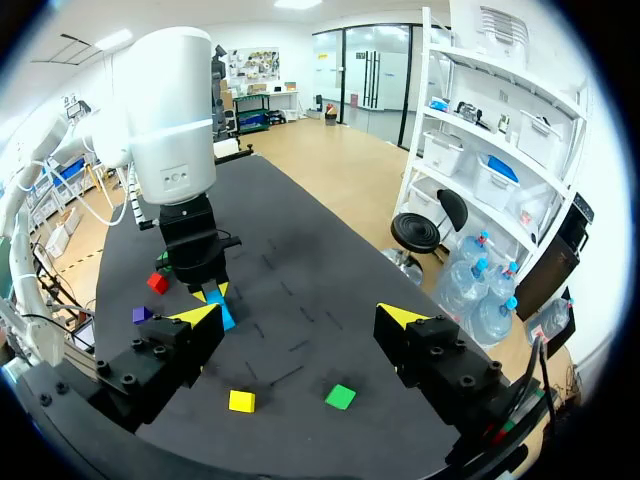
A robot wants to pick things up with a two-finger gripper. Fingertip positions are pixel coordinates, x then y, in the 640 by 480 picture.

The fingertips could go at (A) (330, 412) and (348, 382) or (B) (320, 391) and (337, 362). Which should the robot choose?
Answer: A

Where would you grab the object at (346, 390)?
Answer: [[323, 389], [354, 405]]

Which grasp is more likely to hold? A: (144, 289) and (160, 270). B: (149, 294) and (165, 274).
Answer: B

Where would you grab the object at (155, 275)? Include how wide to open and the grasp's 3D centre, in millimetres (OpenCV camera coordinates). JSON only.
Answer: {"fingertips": [[150, 294], [169, 276]], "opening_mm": 61, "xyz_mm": [-312, 112, 363]}

